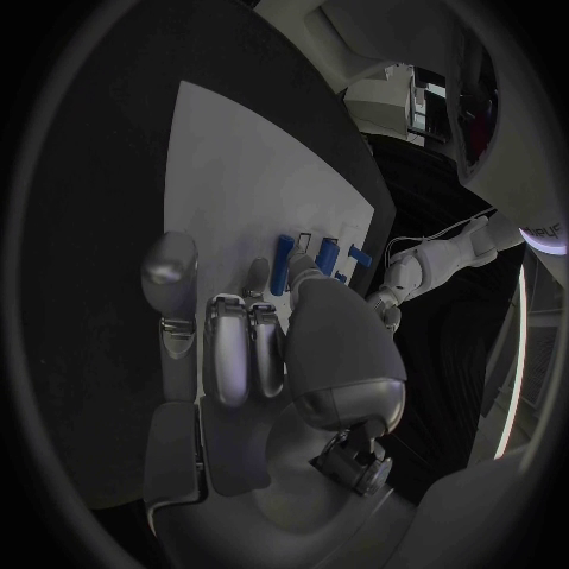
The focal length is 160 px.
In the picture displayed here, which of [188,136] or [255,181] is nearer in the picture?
[188,136]

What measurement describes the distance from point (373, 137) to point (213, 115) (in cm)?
161.7

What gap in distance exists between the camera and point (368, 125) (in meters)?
1.042

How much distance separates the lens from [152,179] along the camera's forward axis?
0.201ft

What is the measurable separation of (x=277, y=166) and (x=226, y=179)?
0.046 metres

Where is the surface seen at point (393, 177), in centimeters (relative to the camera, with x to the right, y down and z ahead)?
(92.8, -72.2, 105.4)

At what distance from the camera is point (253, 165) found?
10.3 centimetres

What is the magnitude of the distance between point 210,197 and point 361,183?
25.2cm

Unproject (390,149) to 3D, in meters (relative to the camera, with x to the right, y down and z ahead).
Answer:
(0.907, -0.923, 1.003)

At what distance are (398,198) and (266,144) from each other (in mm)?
1461

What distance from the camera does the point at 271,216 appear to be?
13.5 cm

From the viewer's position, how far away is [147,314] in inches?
3.56

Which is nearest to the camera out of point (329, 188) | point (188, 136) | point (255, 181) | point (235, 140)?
point (188, 136)

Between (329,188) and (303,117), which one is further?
(329,188)

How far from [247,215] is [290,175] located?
50 millimetres

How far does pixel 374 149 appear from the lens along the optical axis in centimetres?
108.9

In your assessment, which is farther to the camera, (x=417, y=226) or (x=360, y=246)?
(x=417, y=226)

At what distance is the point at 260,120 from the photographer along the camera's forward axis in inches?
3.54

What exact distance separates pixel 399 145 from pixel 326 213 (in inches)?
57.64

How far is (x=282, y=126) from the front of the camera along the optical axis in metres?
0.103

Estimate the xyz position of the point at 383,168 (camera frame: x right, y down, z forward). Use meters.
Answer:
(0.857, -0.805, 1.092)

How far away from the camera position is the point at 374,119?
0.973 m

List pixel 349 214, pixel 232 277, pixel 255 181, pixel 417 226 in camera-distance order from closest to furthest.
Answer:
pixel 255 181, pixel 232 277, pixel 349 214, pixel 417 226
